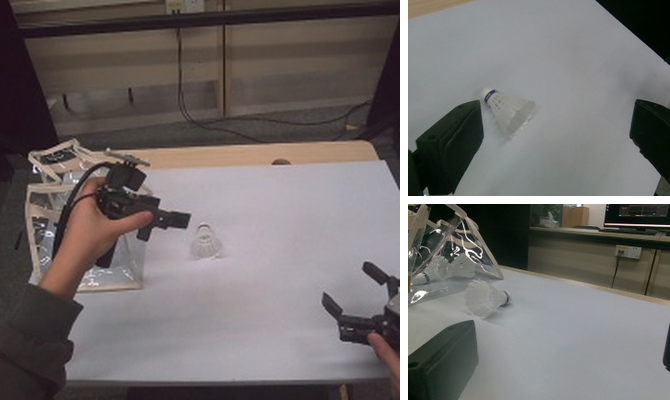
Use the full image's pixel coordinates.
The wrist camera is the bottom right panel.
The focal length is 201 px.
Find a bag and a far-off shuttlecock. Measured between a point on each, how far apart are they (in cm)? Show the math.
Bag: pixel (425, 259), depth ~ 36.4 cm
Far-off shuttlecock: pixel (485, 298), depth ~ 31.5 cm
Gap across the image ~ 14.6 cm
Depth gap = 36.4 - 31.5 = 4.9 cm
Straight-line distance = sqrt(gap across the image**2 + depth gap**2) = sqrt(14.6**2 + 4.9**2) = 15.4 cm
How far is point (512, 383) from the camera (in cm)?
20.1
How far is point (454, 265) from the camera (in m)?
0.428
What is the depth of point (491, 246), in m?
1.118
